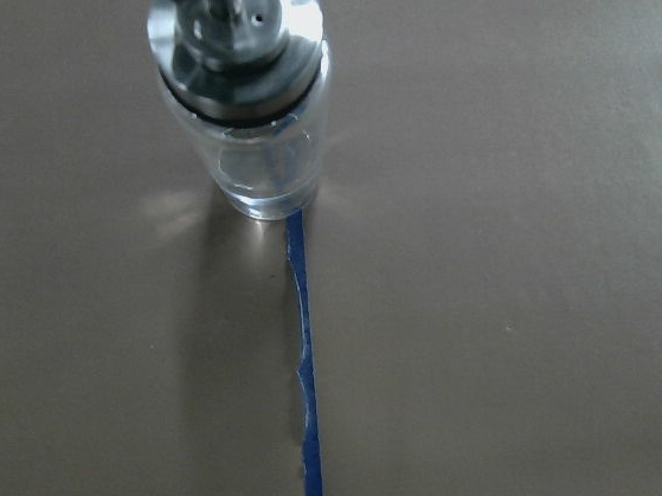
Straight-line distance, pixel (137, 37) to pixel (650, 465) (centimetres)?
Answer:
Roughly 39.9 centimetres in a straight line.
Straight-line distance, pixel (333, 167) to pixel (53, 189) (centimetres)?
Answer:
Roughly 16.2 centimetres in a straight line.
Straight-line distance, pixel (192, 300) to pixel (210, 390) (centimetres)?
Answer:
Roughly 5.2 centimetres in a straight line.
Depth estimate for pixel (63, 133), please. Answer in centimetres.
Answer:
It's roughly 31.8 centimetres from the lens.
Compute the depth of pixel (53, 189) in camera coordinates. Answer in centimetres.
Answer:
31.5 centimetres from the camera.
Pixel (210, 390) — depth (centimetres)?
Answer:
Somewhere near 31.1 centimetres.
